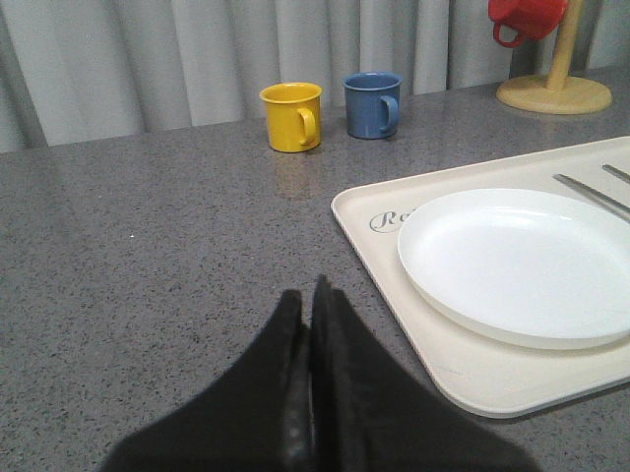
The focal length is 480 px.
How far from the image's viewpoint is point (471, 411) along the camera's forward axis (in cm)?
26.8

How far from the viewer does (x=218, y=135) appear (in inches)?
26.57

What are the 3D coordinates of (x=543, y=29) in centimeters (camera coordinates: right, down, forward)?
(29.2, -23.7, 62.3)

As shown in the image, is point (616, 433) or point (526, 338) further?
point (526, 338)

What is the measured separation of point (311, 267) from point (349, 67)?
0.438 m

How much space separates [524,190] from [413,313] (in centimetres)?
17.8

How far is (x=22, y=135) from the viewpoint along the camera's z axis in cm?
67.8

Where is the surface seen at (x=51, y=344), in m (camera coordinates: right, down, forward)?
(-0.184, 0.091, 0.339)

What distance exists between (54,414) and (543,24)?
66.1 centimetres

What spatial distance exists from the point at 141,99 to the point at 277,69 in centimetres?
20.0

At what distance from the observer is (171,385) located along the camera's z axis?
30.1cm

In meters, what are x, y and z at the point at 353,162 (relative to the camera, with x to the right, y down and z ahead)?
(0.045, -0.061, 0.569)

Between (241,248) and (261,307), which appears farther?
(241,248)

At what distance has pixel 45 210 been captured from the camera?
0.510 meters

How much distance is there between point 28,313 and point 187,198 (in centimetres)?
19.2

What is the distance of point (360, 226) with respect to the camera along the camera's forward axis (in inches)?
17.36

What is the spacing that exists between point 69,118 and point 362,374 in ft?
2.297

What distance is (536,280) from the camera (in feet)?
1.173

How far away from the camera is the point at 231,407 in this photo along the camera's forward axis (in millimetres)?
68

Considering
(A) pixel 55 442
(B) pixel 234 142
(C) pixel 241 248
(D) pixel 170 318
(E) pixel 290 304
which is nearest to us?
(E) pixel 290 304

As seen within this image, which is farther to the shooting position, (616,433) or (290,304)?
(616,433)

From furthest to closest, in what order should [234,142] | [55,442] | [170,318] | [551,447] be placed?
[234,142], [170,318], [55,442], [551,447]

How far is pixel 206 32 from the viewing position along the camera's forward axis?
654mm
